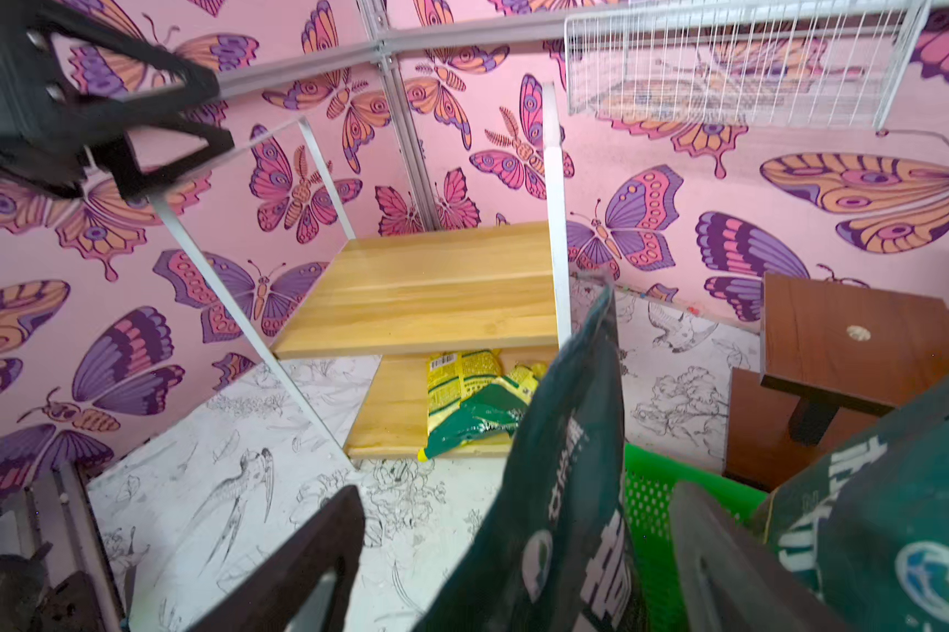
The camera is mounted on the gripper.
State the gripper-frame displacement from the fingertips to the tall dark green sack at x=915, y=525. [cm] No need to be exact.
12 centimeters to the right; 2 centimeters down; 1 centimeter forward.
I want to know the distance between the gripper fingertips and the green basket at x=654, y=472. [cm] No need to be exact.
Roughly 32 centimeters.
